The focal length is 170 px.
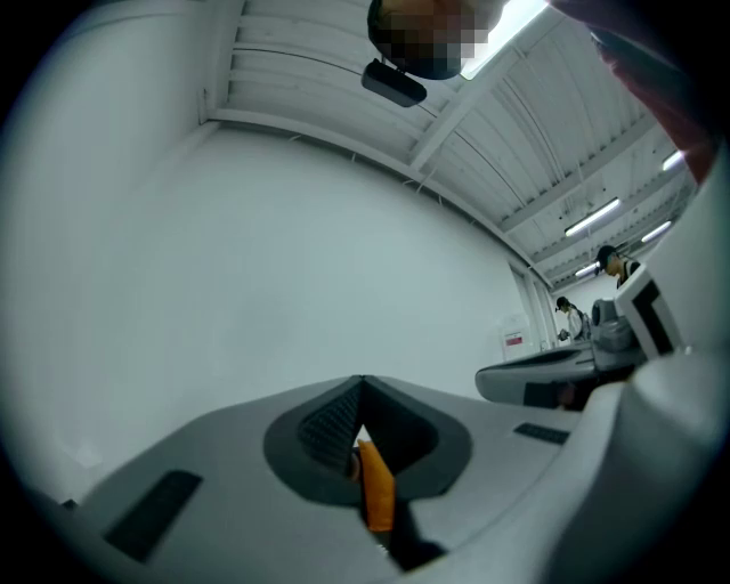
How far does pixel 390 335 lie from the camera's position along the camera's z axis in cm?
81.9

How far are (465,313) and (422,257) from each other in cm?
51.7

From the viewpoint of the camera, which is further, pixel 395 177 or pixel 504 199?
pixel 504 199

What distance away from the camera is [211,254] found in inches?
22.26

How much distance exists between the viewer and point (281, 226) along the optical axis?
744mm

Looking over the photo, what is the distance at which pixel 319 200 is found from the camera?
894 millimetres

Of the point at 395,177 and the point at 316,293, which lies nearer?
the point at 316,293

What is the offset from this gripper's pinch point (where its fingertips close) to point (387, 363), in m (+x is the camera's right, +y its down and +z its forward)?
(0.100, 0.284, 0.654)

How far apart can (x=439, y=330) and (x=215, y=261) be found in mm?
1186

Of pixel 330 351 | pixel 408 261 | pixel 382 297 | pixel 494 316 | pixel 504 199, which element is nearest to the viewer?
pixel 330 351

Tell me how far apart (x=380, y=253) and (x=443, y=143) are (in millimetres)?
1279

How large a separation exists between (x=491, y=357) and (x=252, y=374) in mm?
1523

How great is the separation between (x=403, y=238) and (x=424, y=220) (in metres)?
0.38

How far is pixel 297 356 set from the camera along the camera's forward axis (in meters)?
0.61

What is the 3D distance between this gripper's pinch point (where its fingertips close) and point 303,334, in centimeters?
60.4

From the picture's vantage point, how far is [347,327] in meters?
0.74

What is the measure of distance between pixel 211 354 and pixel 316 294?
468mm

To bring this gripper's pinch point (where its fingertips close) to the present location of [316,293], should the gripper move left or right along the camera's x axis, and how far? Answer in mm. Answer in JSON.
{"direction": "left", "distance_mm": 213}

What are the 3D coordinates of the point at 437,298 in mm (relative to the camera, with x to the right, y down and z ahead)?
(465, 45, 1041)

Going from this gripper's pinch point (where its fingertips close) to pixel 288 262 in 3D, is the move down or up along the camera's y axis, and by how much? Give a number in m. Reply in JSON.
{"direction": "up", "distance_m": 0.177}

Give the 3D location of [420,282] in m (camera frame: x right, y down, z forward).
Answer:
(0.343, -0.055, 1.019)

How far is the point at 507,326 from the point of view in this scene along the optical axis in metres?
1.23

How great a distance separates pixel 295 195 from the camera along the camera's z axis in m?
0.83

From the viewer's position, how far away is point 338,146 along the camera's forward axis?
1.18 meters

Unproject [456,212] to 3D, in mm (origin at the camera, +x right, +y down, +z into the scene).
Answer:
(1006, -855, 1643)

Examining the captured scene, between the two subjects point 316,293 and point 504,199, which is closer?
point 316,293

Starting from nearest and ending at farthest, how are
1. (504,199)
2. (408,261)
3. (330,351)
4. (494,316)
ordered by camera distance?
(330,351) → (408,261) → (494,316) → (504,199)
